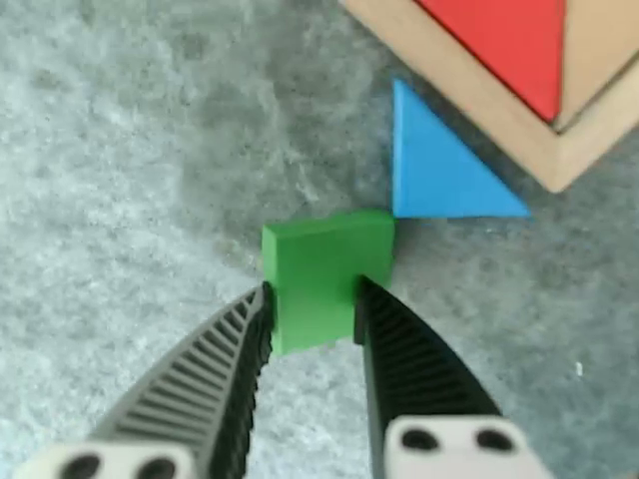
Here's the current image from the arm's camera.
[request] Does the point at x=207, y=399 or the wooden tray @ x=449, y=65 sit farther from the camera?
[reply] wooden tray @ x=449, y=65
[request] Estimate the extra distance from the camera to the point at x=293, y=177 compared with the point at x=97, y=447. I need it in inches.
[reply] 2.2
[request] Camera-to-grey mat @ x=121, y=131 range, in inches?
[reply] 4.8
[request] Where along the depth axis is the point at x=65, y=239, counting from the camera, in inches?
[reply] 5.3
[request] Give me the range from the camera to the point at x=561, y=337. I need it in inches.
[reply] 5.4
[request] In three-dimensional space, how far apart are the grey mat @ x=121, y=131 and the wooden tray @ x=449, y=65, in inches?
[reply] 3.4
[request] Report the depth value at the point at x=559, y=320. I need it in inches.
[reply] 5.3
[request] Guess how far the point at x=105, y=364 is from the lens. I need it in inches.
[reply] 6.0
